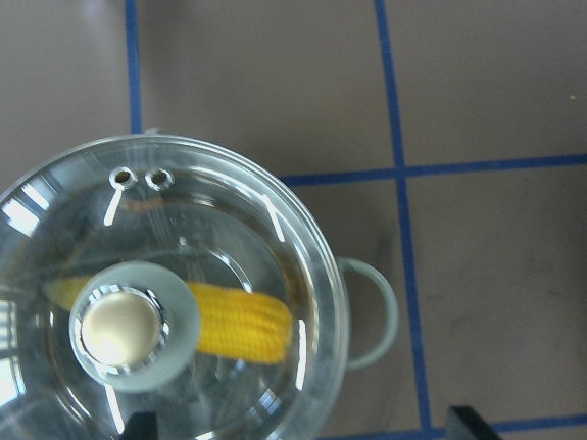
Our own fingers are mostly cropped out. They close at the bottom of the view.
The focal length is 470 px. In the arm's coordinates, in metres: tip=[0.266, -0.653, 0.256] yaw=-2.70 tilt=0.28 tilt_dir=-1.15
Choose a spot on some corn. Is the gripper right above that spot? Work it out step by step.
Corn: at (245, 326)
Going straight down, the gripper lands at: (279, 372)
Error right in the image ~ -0.024 m
Error up in the image ~ 0.033 m
Image right, in the arm's axes = (cos(yaw), sin(yaw)) = (cos(-2.70), sin(-2.70)) = (-0.904, -0.427)
Image up, in the arm's axes = (-sin(yaw), cos(yaw)) = (0.427, -0.904)
Move = error right * image right + error up * image up = -0.024 * (-0.904, -0.427) + 0.033 * (0.427, -0.904) = (0.036, -0.020) m
Goal = tip + move = (0.266, -0.653) + (0.036, -0.020) = (0.302, -0.673) m
Distance to move = sqrt(0.036**2 + (-0.020)**2) = 0.041 m
Lined up (within 0.02 m)? 0.041 >= 0.02, so no
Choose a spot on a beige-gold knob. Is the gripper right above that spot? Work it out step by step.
Beige-gold knob: at (120, 326)
Going straight down, the gripper lands at: (279, 372)
Error right in the image ~ -0.078 m
Error up in the image ~ 0.032 m
Image right, in the arm's axes = (cos(yaw), sin(yaw)) = (cos(-2.70), sin(-2.70)) = (-0.904, -0.427)
Image up, in the arm's axes = (-sin(yaw), cos(yaw)) = (0.427, -0.904)
Move = error right * image right + error up * image up = -0.078 * (-0.904, -0.427) + 0.032 * (0.427, -0.904) = (0.084, 0.004) m
Goal = tip + move = (0.266, -0.653) + (0.084, 0.004) = (0.350, -0.649) m
Distance to move = sqrt(0.084**2 + 0.004**2) = 0.084 m
Lined up (within 0.02 m)? 0.084 >= 0.02, so no
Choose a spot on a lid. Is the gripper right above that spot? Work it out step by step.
Lid: at (150, 275)
Going straight down, the gripper lands at: (279, 372)
Error right in the image ~ -0.070 m
Error up in the image ~ 0.058 m
Image right, in the arm's axes = (cos(yaw), sin(yaw)) = (cos(-2.70), sin(-2.70)) = (-0.904, -0.427)
Image up, in the arm's axes = (-sin(yaw), cos(yaw)) = (0.427, -0.904)
Move = error right * image right + error up * image up = -0.070 * (-0.904, -0.427) + 0.058 * (0.427, -0.904) = (0.088, -0.023) m
Goal = tip + move = (0.266, -0.653) + (0.088, -0.023) = (0.354, -0.676) m
Distance to move = sqrt(0.088**2 + (-0.023)**2) = 0.091 m
Lined up (within 0.02 m)? 0.091 >= 0.02, so no
